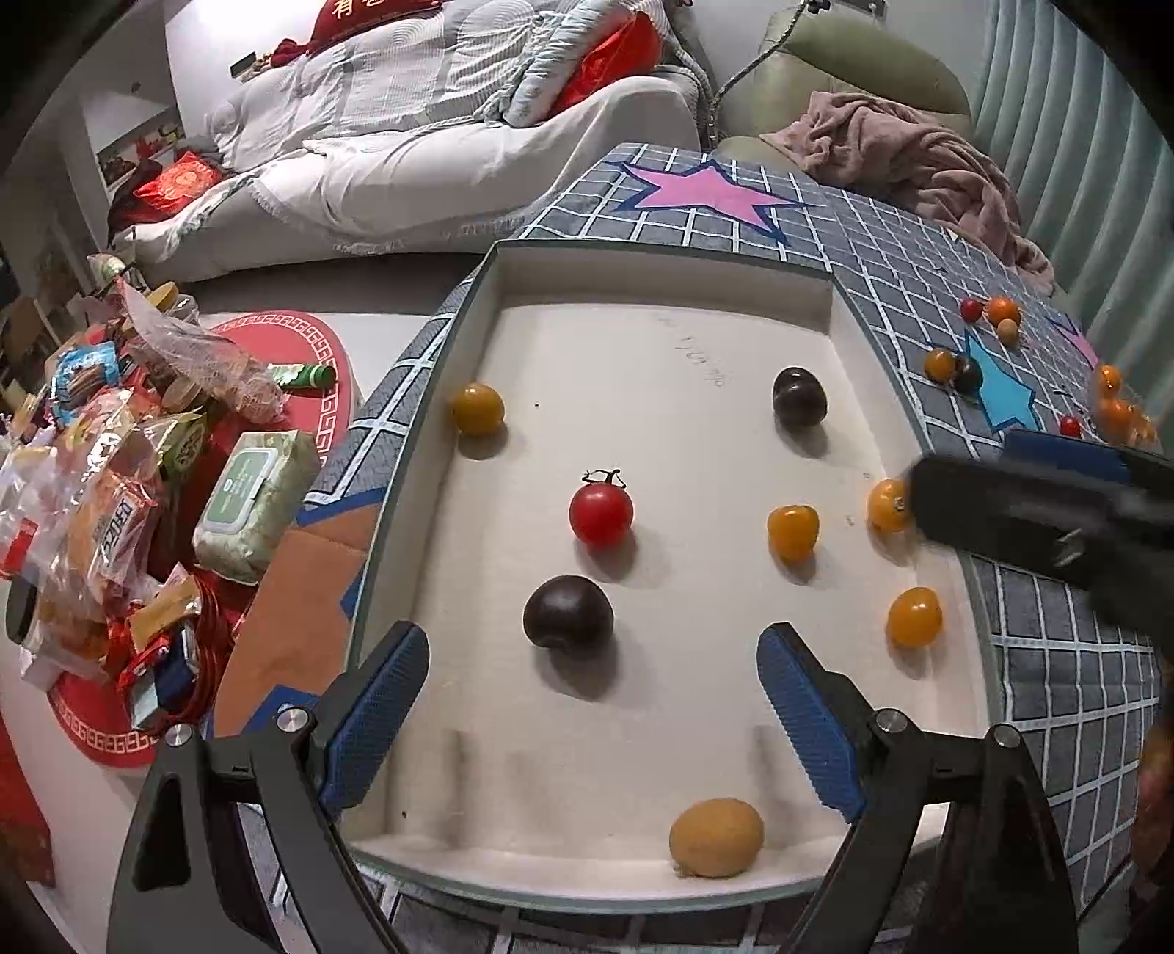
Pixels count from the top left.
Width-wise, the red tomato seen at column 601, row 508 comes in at 2.2 cm.
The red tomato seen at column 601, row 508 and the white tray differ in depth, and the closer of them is the white tray.
